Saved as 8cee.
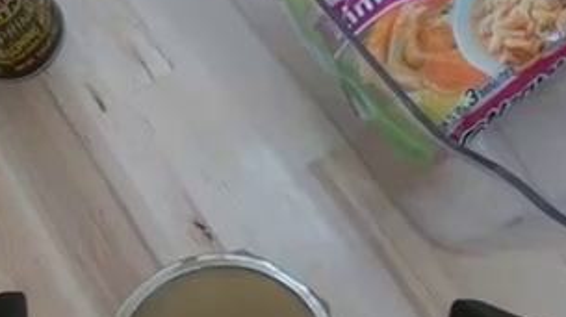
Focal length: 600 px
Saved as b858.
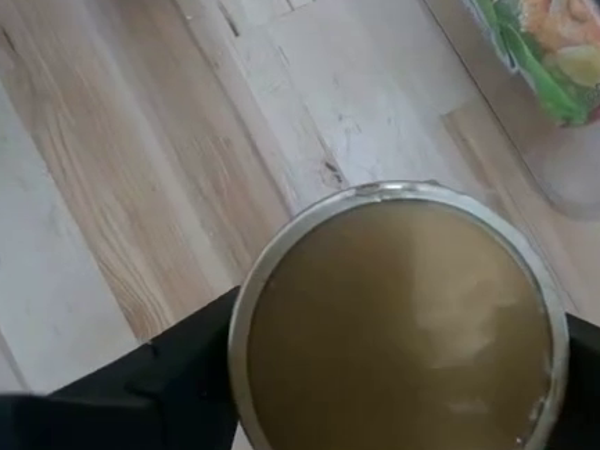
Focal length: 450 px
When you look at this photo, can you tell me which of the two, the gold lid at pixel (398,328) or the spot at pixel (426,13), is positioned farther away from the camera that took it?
spot at pixel (426,13)
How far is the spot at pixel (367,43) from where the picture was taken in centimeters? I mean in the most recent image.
19.7
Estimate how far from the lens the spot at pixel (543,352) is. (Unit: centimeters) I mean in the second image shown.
7.2
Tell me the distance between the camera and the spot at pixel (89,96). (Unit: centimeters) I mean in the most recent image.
19.5
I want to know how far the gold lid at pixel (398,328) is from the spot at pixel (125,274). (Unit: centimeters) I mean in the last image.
14.4
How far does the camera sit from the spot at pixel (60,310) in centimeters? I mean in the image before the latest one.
24.4
